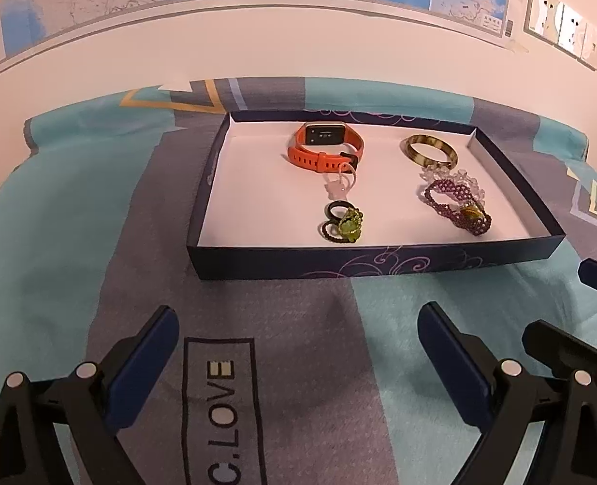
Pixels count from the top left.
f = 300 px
How far is the white floor at <397, 221> from me, looking through this camera? Report lengths in inches. Number only.
8.9
How far is the green ornament at <343, 225> from me, looking through this camera? Report lengths in inches. Number only.
8.2
How far is the spot at <160, 59> from me, looking through this camera? Report lengths in inches. Number only.
11.6
How far is the spot at <240, 336> from me, looking through this camera? Report lengths in inches. Number only.
6.3
How far is the spot at <302, 15> from me, looking through this camera? Report lengths in inches. Number only.
10.9
How far is the spot at <195, 250> from me, looking through this camera? Report lengths in inches. Number only.
6.4
What's the distance to the spot at <125, 5> from the camera position? Report lengths in inches. Number only.
9.0
